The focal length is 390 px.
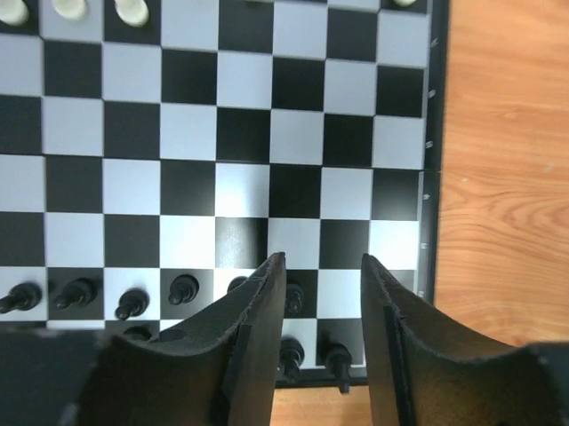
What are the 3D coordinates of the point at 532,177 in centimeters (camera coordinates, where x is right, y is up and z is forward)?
(17.6, 2.5, 25.5)

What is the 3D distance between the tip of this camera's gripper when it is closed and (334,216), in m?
0.09

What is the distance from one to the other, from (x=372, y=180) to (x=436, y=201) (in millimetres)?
45

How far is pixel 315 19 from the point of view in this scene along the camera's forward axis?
22.8cm

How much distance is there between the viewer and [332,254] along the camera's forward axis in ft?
0.78

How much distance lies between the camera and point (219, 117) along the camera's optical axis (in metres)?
0.23

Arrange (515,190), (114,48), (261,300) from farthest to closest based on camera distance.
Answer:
(515,190) → (114,48) → (261,300)

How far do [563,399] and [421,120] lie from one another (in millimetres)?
228

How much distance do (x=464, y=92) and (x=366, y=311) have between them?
19.5 cm

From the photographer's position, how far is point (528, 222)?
0.26 m

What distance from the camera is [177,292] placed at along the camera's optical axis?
0.751ft

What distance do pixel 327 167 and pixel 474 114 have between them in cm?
11.2

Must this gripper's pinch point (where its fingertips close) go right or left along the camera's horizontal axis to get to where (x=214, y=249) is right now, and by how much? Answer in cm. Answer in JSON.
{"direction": "left", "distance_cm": 5.6}

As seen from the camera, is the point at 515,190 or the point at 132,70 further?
the point at 515,190

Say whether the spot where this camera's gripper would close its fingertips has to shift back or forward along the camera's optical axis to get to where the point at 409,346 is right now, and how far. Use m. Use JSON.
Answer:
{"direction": "back", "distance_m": 0.082}

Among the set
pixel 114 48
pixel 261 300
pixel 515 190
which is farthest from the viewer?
pixel 515 190

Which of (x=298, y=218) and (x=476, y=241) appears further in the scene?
(x=476, y=241)

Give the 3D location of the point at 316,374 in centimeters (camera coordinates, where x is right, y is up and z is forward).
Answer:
(2.1, -10.3, 24.4)

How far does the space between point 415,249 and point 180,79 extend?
0.18m

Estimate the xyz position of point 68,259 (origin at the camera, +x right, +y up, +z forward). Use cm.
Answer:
(-12.3, -2.7, 23.5)

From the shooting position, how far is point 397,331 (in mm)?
78

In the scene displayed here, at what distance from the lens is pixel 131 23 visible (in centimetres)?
22.4

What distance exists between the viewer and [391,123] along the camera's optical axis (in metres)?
0.23

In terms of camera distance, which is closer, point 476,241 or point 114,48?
point 114,48

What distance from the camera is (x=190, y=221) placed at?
234 millimetres

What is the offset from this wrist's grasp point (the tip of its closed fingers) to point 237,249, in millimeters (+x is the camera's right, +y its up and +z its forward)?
(-42, -3, 88)

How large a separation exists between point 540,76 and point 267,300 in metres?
0.26
